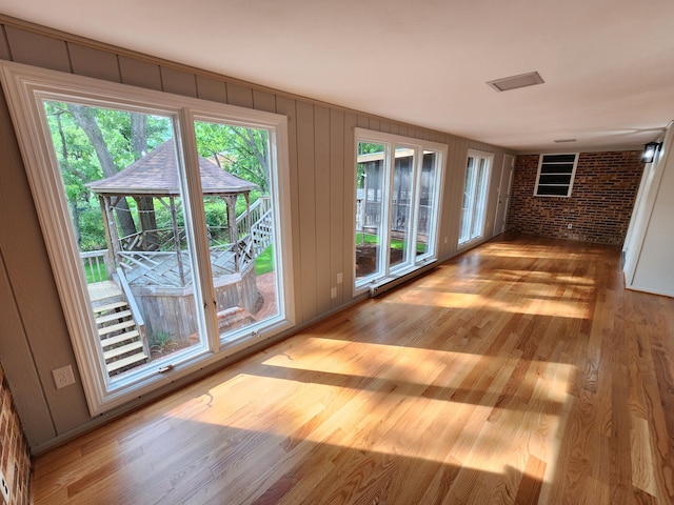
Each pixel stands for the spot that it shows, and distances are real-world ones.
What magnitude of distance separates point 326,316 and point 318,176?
1454 millimetres

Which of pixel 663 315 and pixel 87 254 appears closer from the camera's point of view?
pixel 87 254

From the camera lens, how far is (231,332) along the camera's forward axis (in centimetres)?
236

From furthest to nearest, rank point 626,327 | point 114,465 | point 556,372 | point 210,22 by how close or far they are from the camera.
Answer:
1. point 626,327
2. point 556,372
3. point 114,465
4. point 210,22

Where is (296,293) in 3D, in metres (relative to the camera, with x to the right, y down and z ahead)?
(-0.39, 0.39, 2.70)

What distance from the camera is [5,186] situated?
1.29m

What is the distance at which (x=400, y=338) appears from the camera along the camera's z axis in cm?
266

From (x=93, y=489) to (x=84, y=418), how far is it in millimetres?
460

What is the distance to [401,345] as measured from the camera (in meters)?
2.55

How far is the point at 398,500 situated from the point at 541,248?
255 inches

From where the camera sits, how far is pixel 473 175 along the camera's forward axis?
5.69 m

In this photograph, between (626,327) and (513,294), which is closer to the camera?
(626,327)

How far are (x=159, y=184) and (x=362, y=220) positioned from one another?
2.45m

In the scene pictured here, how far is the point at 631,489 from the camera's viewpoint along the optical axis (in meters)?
1.33

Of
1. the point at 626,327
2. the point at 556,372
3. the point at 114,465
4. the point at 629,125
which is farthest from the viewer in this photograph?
the point at 629,125

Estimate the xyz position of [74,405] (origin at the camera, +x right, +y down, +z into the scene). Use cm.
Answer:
(-149, 87, 160)

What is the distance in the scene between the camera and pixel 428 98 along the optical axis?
2.39 m

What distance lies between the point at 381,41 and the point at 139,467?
2.45 m

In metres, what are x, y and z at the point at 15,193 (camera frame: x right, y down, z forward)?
(-1.49, -0.28, 1.31)

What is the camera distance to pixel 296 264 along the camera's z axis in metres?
2.64

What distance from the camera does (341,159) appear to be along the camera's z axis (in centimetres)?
284

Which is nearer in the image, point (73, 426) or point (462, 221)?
point (73, 426)

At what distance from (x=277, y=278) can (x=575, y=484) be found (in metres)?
2.28
